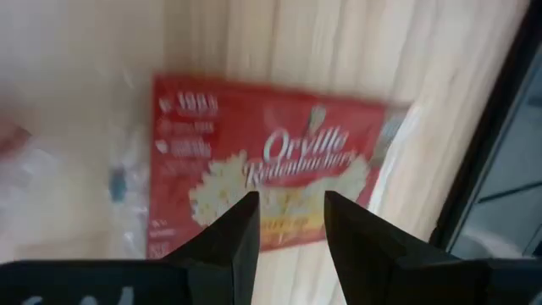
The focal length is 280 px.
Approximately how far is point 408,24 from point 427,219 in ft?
0.688

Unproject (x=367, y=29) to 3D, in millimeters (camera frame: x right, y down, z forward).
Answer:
(56, -72, 156)

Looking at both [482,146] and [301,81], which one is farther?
[482,146]

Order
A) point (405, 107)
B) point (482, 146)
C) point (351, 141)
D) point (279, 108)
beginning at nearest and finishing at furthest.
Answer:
point (279, 108)
point (351, 141)
point (405, 107)
point (482, 146)

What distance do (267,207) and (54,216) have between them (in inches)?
4.05

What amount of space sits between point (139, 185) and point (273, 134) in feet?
0.230

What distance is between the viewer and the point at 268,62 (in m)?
0.136

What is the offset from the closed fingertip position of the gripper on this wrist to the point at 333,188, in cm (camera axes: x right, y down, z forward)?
(3.1, 0.4, 7.3)

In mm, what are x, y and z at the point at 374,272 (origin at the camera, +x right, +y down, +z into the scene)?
(26, 29, 67)

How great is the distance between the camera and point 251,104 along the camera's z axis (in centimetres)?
12.9

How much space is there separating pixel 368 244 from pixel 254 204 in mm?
38

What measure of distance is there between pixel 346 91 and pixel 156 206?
0.410 ft

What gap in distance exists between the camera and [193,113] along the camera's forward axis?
0.118 m

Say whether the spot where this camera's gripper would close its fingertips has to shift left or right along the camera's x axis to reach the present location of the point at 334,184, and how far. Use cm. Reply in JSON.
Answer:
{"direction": "right", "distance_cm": 3.2}

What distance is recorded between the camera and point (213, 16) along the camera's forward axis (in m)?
0.117

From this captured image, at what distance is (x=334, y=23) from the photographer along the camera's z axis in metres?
0.145

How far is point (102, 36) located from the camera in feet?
0.334

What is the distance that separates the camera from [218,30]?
0.393 feet

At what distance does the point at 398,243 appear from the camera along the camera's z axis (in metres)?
0.065

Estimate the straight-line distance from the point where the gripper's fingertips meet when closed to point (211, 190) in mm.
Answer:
50

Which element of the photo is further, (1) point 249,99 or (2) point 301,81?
(2) point 301,81

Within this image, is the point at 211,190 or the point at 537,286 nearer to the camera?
the point at 537,286

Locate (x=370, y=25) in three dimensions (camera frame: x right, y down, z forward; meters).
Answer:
(0.058, -0.074, 0.156)

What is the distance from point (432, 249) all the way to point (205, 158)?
97 millimetres

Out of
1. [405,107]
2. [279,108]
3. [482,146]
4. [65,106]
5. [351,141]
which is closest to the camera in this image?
[65,106]

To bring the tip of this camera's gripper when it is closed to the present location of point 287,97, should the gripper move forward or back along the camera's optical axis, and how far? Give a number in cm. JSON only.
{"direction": "forward", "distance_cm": 3.0}

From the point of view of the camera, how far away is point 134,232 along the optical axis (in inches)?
5.48
